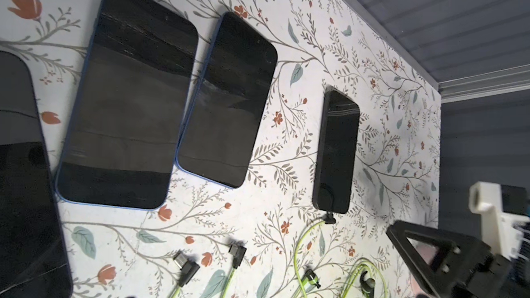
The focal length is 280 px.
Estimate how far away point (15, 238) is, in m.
0.158
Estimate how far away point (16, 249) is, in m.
0.157
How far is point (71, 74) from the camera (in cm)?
18.3
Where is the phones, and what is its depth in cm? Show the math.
Position in the image: (129, 98)
Opposite edges: (107, 205), (154, 2)
Size in the image = √((154 - 107)² + (205 - 2)²) = 208 px
True size ≈ 14.5 cm
Distance from the camera = focal length · true size / size in the image = 280 · 14.5 / 208 = 19.5 cm
